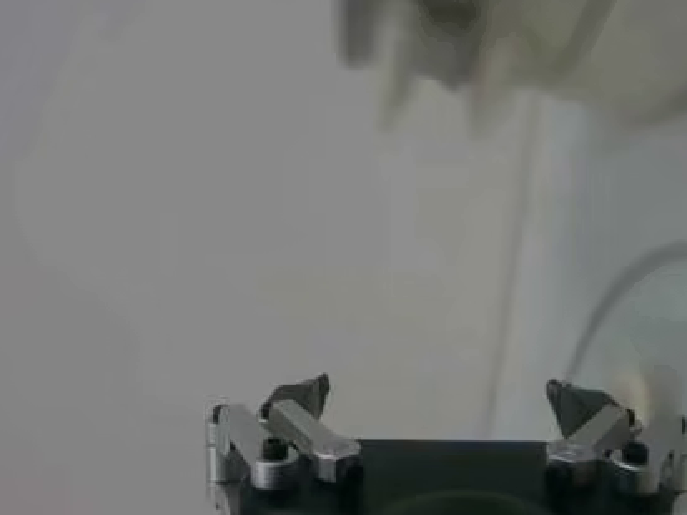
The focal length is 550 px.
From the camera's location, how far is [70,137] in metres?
0.633

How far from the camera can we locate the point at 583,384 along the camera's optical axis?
0.398 m

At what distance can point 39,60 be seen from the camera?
0.639 m

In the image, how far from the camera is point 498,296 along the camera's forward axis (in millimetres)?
623

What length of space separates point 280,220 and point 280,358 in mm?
155

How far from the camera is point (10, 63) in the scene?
2.091ft

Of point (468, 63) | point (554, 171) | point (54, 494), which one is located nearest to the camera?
point (468, 63)

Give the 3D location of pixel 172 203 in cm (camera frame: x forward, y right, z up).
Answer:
(63.2, -18.5, 6.0)

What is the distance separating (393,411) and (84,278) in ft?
1.198

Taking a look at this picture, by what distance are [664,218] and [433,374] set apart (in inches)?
14.45

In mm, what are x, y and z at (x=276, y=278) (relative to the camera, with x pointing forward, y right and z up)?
(631, -72, -23)

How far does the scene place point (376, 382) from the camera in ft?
2.060

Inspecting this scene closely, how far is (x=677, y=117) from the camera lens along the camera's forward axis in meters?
0.311

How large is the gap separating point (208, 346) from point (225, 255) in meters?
0.101

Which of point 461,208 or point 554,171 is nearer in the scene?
point 554,171

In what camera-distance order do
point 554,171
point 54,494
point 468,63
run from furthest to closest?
1. point 54,494
2. point 554,171
3. point 468,63

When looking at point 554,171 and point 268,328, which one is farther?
point 268,328

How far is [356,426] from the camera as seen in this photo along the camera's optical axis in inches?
24.57

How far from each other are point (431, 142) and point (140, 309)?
377 millimetres

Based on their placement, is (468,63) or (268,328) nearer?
(468,63)

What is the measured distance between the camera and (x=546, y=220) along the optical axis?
0.509 meters

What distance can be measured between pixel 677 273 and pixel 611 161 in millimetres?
127

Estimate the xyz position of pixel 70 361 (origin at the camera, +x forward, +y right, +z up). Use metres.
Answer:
(0.616, -0.283, -0.109)
